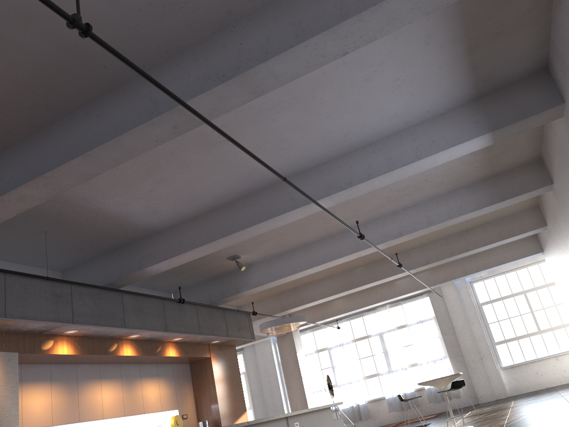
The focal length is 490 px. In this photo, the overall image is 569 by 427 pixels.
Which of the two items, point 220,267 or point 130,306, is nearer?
point 130,306

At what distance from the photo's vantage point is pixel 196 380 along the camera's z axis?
10.4 meters

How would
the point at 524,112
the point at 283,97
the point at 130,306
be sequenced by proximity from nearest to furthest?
the point at 283,97
the point at 524,112
the point at 130,306

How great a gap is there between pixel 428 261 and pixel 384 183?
555 centimetres

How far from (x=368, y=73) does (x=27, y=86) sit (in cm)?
323

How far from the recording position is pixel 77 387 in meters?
7.77

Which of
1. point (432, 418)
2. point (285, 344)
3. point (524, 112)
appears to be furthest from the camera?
point (285, 344)

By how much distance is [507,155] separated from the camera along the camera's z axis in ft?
26.3

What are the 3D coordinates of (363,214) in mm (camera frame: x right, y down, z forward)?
(1054, -181, 8992)

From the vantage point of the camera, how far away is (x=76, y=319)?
6.89 metres

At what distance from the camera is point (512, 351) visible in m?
15.8

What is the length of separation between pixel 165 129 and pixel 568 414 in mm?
6988

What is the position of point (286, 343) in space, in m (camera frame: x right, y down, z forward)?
(-0.60, 3.77, 15.57)

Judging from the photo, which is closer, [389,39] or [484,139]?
[389,39]

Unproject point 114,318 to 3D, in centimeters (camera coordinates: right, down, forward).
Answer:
(-293, 144, 756)

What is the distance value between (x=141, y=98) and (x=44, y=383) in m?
5.11

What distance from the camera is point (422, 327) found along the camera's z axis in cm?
1681

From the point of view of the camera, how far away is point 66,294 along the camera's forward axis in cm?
689

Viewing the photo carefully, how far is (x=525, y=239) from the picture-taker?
536 inches

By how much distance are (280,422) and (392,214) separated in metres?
4.16

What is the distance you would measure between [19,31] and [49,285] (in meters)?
3.94

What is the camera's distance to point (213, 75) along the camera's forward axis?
4.09 m

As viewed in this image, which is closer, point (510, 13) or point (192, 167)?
point (510, 13)
